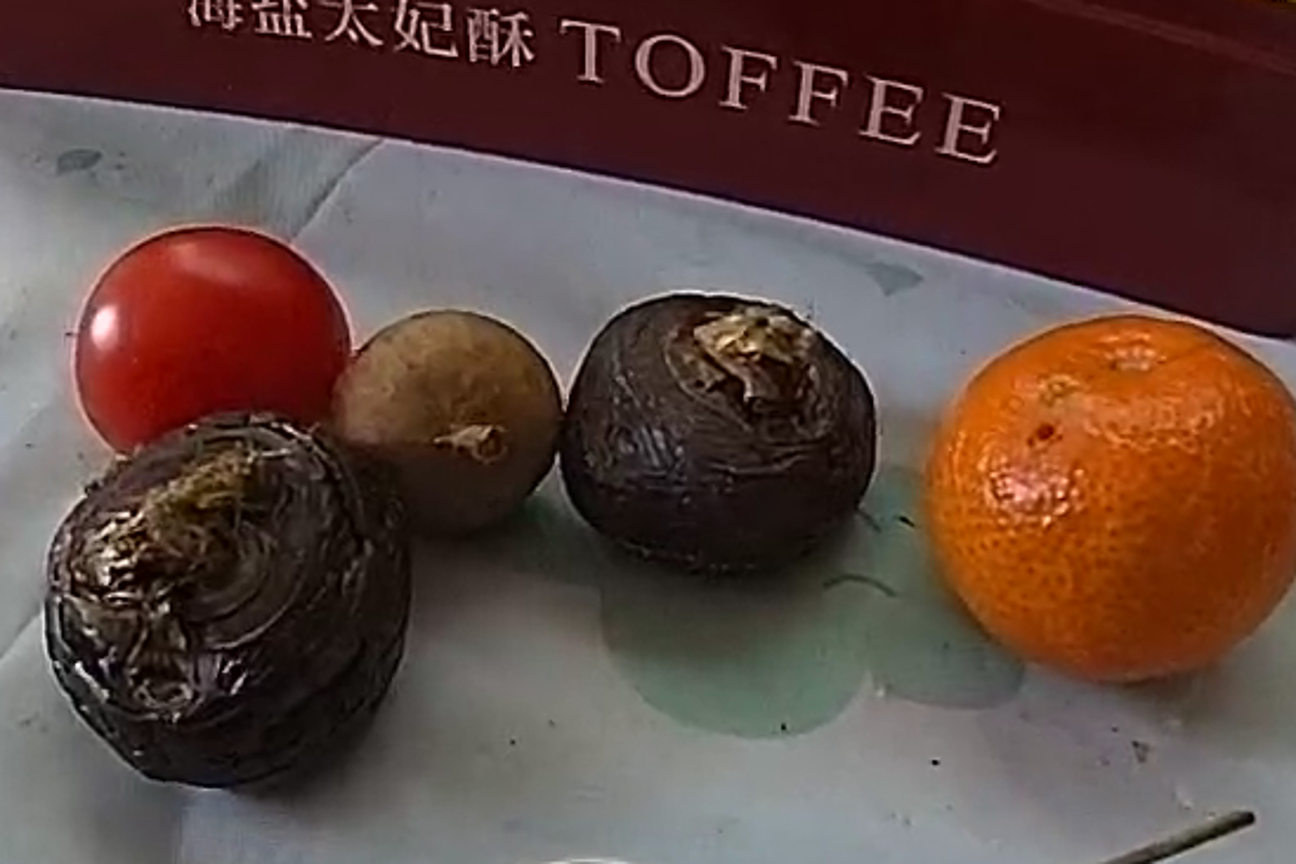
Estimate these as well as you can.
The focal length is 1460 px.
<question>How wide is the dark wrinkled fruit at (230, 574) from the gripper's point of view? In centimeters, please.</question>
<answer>About 3.6 centimeters</answer>
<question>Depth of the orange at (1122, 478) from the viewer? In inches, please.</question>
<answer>About 5.2 inches</answer>
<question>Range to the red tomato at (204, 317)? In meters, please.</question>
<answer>About 0.152 meters</answer>
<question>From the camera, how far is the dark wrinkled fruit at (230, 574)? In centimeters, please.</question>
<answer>About 13.2 centimeters</answer>
